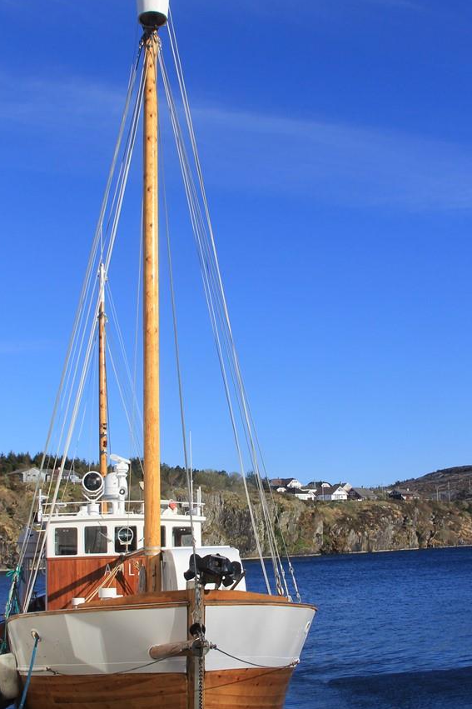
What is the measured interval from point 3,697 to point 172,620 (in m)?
5.16

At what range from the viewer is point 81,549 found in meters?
16.0

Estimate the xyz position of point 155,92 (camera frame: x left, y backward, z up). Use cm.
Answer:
(128, -1384, 415)

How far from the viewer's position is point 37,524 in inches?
687

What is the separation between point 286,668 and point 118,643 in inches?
123

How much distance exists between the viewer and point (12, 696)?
13.4m

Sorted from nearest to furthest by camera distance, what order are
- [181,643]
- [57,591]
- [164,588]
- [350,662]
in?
[181,643] < [164,588] < [57,591] < [350,662]

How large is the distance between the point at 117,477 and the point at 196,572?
313 inches

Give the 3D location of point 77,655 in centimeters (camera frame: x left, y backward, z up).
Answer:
(209, -1123, -395)

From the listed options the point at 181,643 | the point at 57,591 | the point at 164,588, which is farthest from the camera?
the point at 57,591

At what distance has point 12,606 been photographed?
2073 cm

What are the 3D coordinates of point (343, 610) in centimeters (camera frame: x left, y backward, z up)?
(-556, -4492, -1327)

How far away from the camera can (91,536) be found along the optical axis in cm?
1613

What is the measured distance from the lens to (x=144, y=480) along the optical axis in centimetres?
1247

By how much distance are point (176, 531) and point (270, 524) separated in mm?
4353

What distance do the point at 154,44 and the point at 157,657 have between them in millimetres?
9267

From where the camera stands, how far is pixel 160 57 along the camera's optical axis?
14325 mm

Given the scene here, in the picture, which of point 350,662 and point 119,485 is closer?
point 119,485

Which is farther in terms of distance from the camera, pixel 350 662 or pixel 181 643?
pixel 350 662

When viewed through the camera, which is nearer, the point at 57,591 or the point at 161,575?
the point at 161,575

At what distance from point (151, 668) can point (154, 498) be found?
2.58 meters

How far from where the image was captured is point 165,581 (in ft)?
40.6

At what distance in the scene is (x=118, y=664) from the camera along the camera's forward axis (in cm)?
1074
